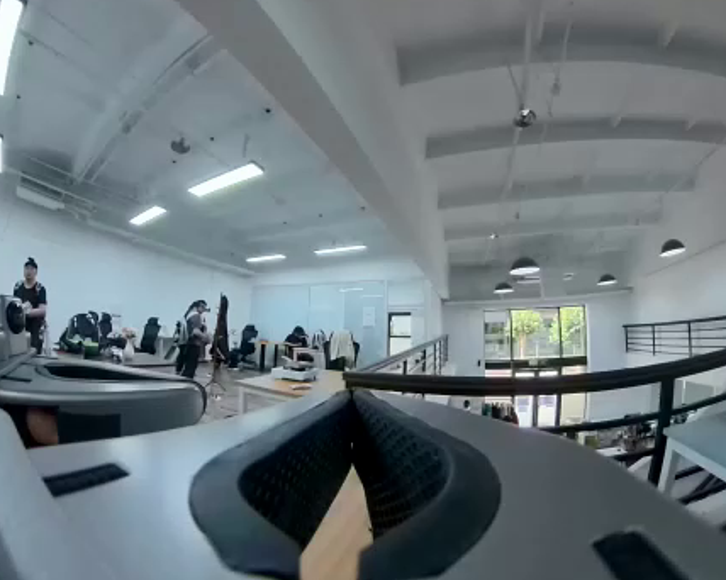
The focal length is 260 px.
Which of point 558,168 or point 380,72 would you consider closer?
point 380,72

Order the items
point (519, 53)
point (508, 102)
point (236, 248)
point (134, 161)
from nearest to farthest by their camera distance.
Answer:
point (519, 53)
point (508, 102)
point (134, 161)
point (236, 248)

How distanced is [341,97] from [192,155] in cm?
355.9

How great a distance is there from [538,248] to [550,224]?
1.176 metres

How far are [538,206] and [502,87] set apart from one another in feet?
10.188

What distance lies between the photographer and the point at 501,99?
7.671ft

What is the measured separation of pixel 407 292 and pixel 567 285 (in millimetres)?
4242

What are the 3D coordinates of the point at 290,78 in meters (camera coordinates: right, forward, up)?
(-0.283, 0.799, 0.830)

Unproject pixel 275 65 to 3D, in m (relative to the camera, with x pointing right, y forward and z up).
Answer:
(-0.326, 0.724, 0.837)

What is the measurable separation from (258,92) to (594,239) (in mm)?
7846

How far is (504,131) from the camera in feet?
9.461

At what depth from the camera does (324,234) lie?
20.518 ft

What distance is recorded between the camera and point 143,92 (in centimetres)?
170.3

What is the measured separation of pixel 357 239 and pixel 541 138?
176.41 inches

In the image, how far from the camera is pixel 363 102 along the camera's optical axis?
1327 mm

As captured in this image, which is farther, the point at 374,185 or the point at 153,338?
the point at 153,338

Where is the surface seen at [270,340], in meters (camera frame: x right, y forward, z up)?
(-2.465, 6.620, -1.366)

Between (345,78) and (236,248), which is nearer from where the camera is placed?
(345,78)

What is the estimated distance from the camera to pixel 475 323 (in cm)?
682.2

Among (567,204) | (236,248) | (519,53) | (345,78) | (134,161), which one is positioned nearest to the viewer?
(345,78)

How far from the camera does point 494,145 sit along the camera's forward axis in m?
2.995

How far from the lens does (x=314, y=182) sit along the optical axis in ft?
13.765

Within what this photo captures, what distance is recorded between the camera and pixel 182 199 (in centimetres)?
453.2
